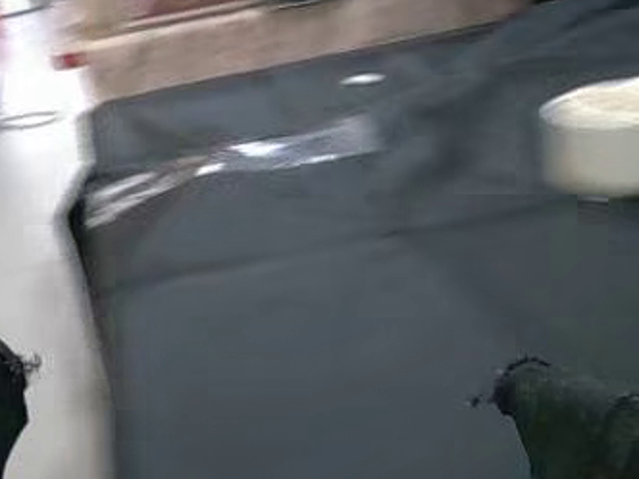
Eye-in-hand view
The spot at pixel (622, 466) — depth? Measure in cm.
Roughly 8.1cm from the viewpoint.

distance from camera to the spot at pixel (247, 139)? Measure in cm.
51.7cm from the camera.

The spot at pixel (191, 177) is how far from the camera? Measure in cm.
It's roughly 46.5cm from the lens.

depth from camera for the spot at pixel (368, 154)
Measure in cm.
The spot at pixel (368, 154) sits about 46.5cm away.

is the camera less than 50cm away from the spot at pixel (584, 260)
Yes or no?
Yes

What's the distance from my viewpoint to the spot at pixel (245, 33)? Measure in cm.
About 99.4cm.

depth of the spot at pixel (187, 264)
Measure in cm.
Its depth is about 36.7cm.

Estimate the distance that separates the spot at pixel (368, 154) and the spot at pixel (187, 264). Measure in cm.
It comes to 14.6cm.

